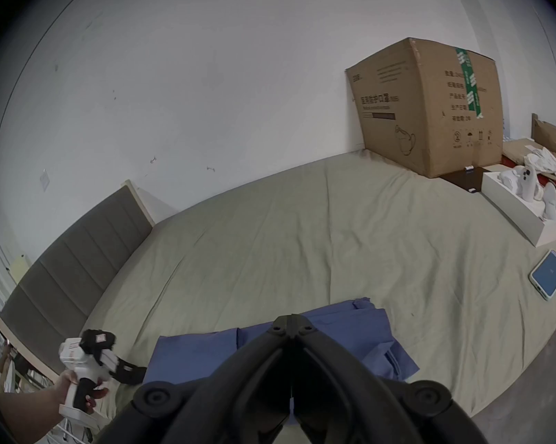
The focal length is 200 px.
Is the camera more than 10 cm away from the surface at (428, 315)? (Y/N)
Answer:
Y
depth of the surface at (294, 216)
Answer:
59.8 cm
I need the depth offset of the surface at (209, 162) relative to the surface at (306, 224), please.
Answer:
56.2 cm
Is the surface at (432, 124) nearer to the point the photo was taken from than the surface at (187, 200)? (Y/N)
Answer:
Y
Let me know whether the surface at (378, 188) is farther from the camera than 20 cm. (Y/N)
Answer:
Y
